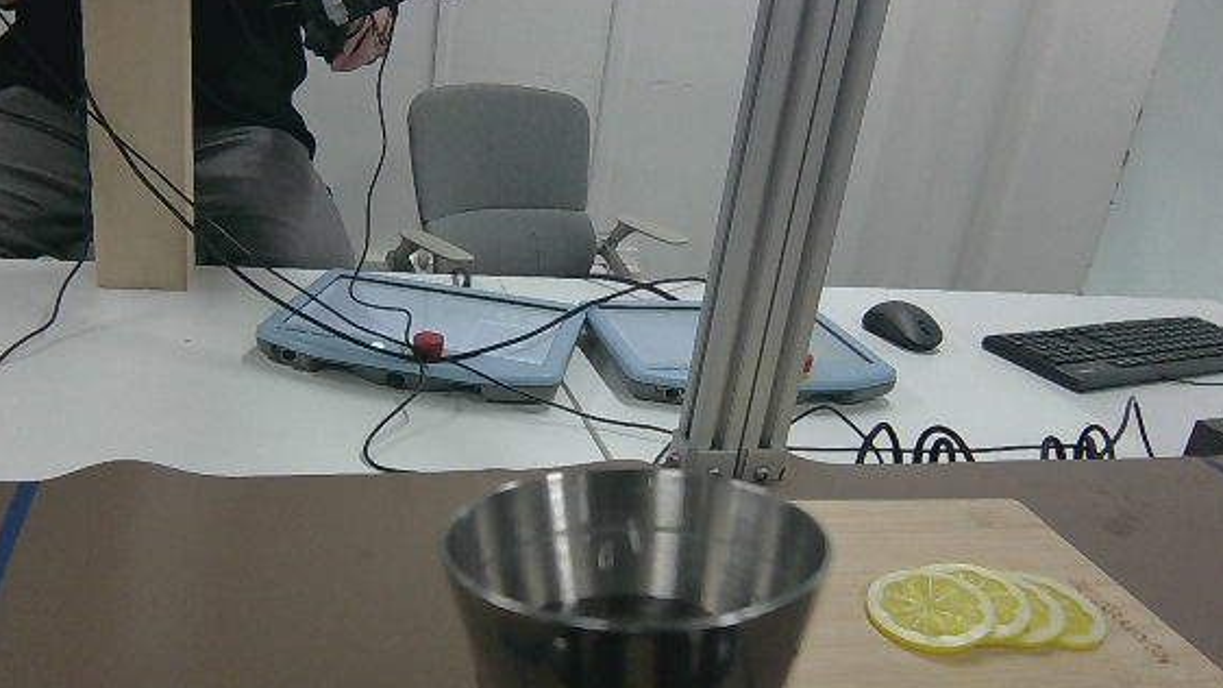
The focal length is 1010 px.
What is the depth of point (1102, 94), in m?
2.204
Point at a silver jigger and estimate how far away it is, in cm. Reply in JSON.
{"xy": [632, 602], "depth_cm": 14.5}
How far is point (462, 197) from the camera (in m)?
2.031
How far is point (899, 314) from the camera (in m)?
1.254
